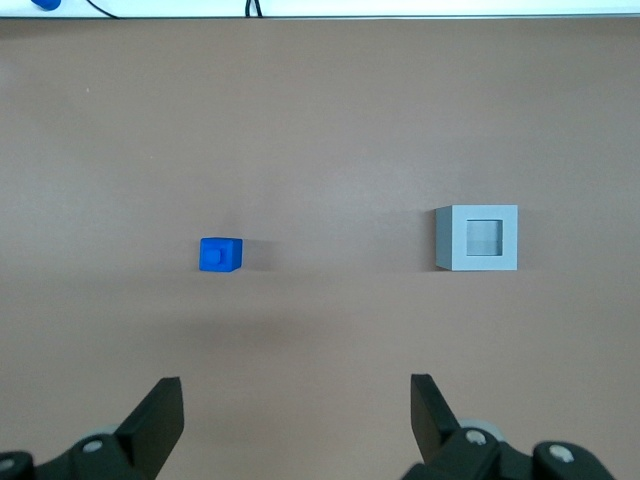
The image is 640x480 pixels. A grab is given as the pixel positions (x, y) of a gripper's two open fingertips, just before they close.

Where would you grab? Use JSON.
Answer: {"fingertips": [[195, 251], [247, 257]]}

